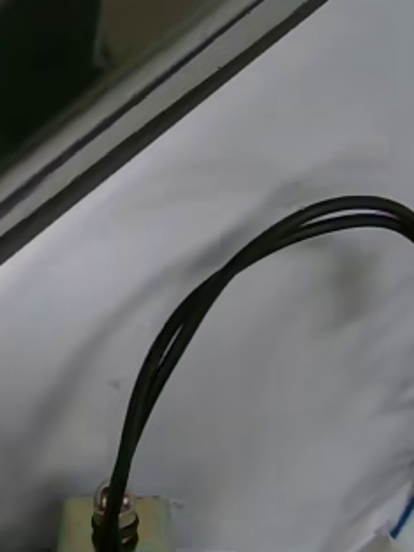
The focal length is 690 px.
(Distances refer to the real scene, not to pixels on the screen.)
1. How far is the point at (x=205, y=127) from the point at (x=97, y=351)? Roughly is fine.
Roughly 3 cm in a straight line.
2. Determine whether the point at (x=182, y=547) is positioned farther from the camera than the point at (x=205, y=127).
Yes.
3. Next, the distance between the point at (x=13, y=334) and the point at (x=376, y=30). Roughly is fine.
6 cm or so.
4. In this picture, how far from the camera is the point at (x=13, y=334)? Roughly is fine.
The depth is 9 cm.
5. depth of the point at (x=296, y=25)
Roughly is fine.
9 cm or so.
